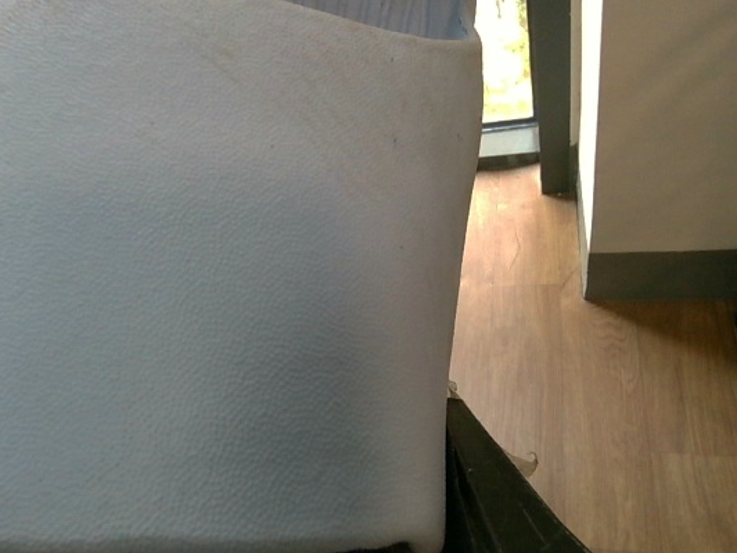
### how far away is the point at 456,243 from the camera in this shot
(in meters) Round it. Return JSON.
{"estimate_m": 0.08}

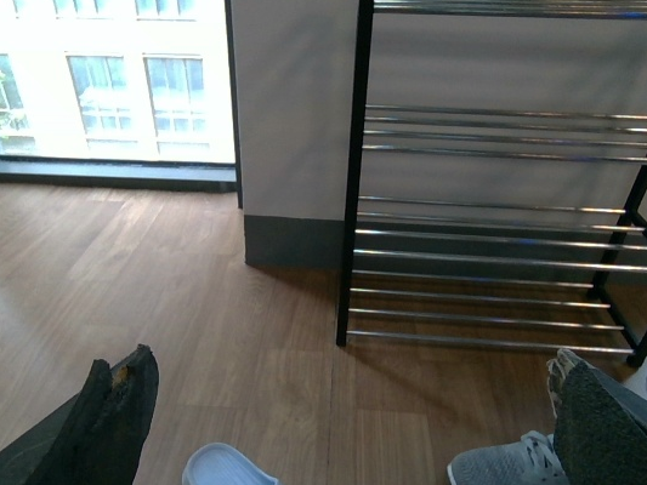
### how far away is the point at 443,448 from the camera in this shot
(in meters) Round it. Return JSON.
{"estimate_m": 0.66}

